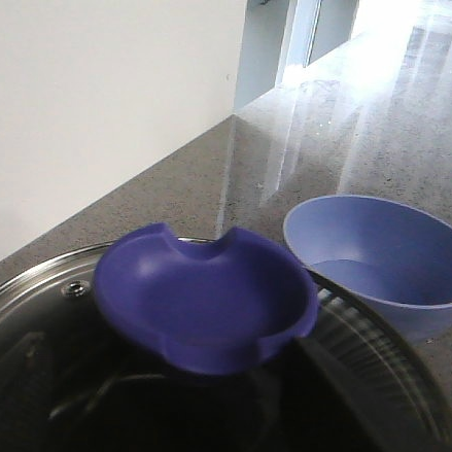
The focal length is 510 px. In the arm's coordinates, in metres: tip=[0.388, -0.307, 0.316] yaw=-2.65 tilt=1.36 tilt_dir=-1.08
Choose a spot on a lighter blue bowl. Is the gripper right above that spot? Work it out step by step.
Lighter blue bowl: at (397, 256)
Spot straight below the gripper: (168, 377)
Gap right in the image ≈ 0.208 m
Gap up in the image ≈ 0.285 m
Image right, in the arm's axes = (cos(yaw), sin(yaw)) = (cos(-2.65), sin(-2.65)) = (-0.882, -0.472)
Image up, in the arm's axes = (-sin(yaw), cos(yaw)) = (0.472, -0.882)
Move = gap right × image right + gap up × image up = 0.208 × (-0.882, -0.472) + 0.285 × (0.472, -0.882) = (-0.049, -0.350) m
Target = tip + move = (0.388, -0.307) + (-0.049, -0.350) = (0.339, -0.657) m
Length of the move = √((-0.049)² + (-0.350)²) = 0.353 m
Lined up (within 0.02 m)? 0.353 ≥ 0.02, so no
